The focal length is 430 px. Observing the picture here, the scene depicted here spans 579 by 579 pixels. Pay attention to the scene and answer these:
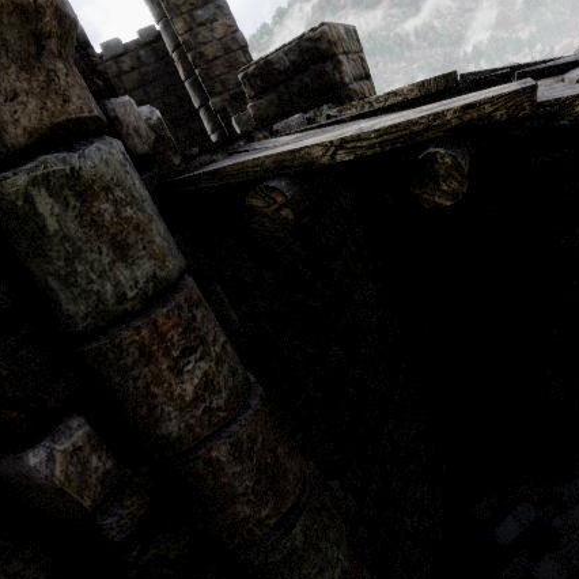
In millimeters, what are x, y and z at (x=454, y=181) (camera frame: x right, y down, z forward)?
(665, -427, 1703)

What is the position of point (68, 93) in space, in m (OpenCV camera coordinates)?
(-0.77, -0.69, 1.72)

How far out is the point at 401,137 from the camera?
181cm

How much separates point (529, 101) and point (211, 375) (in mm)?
1660

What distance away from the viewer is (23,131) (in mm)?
1612

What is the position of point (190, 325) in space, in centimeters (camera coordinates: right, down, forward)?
(-41, 16, 191)

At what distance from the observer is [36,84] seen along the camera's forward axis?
164cm

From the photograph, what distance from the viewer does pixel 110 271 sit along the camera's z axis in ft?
5.62

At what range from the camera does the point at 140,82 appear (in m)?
15.1

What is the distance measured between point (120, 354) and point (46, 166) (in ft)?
2.28

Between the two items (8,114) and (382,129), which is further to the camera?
(382,129)

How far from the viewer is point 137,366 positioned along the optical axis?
178cm

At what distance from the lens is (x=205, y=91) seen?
10852 millimetres

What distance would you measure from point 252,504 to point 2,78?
6.12 ft

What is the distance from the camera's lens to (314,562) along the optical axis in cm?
215

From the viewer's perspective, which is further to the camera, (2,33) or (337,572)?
(337,572)

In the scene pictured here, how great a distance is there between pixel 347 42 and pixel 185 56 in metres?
6.33

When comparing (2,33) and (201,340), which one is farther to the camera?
(201,340)

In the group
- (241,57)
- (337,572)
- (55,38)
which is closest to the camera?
(55,38)

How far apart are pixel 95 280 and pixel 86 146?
1.59ft

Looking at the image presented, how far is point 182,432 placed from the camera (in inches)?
72.4

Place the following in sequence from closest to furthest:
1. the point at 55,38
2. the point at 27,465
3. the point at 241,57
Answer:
the point at 27,465 → the point at 55,38 → the point at 241,57

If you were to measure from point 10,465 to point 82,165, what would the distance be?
1.08 meters
